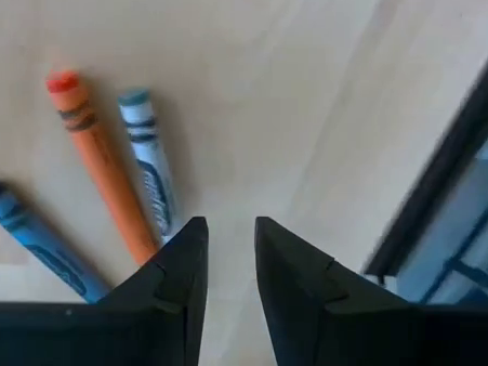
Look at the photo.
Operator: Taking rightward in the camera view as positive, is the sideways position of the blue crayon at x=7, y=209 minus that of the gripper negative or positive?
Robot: negative
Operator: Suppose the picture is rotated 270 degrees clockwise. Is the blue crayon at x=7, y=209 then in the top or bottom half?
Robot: bottom
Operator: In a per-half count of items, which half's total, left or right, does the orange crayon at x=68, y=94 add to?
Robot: left
